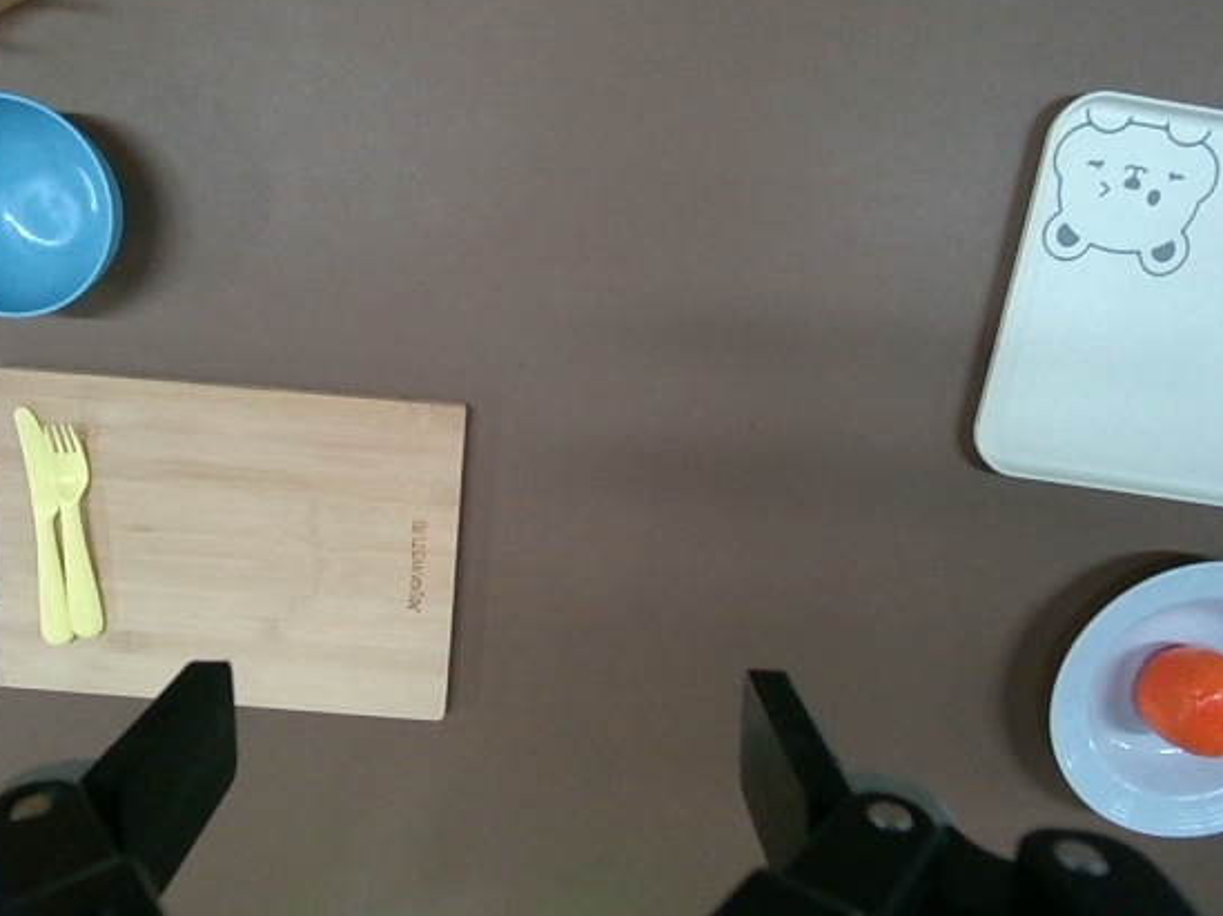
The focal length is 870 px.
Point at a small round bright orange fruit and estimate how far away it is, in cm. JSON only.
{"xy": [1192, 692], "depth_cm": 59.9}
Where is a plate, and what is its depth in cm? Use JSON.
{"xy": [1123, 770], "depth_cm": 65.3}
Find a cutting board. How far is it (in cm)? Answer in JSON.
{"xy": [272, 527], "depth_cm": 60.7}
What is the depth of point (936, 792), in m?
0.672
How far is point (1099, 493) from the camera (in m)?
0.630
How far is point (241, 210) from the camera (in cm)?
57.9
